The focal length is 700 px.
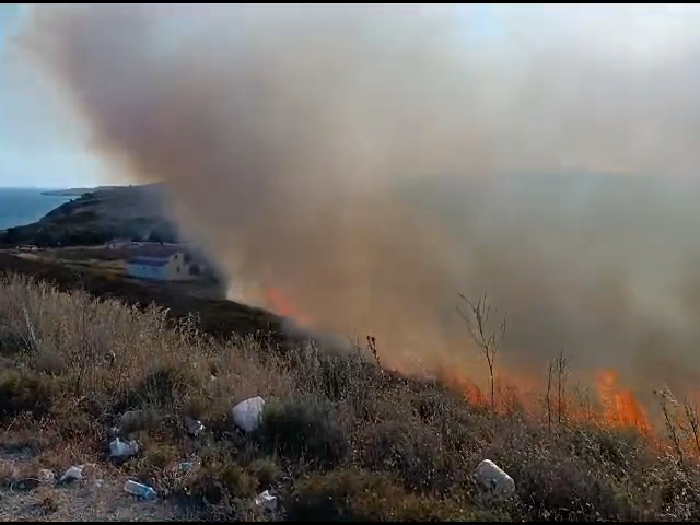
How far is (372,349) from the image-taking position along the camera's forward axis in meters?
7.33

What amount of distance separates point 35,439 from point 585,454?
4.04 m

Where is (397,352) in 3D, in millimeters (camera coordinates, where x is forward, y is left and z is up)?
(24197, -1654, -3133)

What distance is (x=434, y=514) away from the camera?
12.9 ft

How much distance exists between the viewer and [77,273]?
80.0 ft

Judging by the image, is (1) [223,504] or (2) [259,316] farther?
(2) [259,316]

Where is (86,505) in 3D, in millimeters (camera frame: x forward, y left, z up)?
(4356, 1631, -1510)

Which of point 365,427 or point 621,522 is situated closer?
point 621,522

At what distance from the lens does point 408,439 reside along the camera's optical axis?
4830mm

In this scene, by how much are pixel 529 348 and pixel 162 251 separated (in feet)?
73.6

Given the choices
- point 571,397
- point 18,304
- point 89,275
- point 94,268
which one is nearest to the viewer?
point 571,397

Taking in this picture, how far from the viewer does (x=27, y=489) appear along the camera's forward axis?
15.1ft

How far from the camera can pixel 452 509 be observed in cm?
401

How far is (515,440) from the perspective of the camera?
4.89 m

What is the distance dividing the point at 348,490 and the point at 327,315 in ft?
83.5

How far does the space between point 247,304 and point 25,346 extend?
2230 centimetres

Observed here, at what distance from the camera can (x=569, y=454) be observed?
15.9ft

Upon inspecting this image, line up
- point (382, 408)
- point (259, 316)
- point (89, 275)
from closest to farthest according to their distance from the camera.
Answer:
1. point (382, 408)
2. point (259, 316)
3. point (89, 275)

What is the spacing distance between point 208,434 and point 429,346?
21.9 meters

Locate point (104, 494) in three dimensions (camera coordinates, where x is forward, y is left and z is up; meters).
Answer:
(4.49, 1.57, -1.49)

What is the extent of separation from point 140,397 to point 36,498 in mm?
1527

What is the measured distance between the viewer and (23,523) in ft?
13.5

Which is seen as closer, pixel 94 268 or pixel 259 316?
pixel 259 316
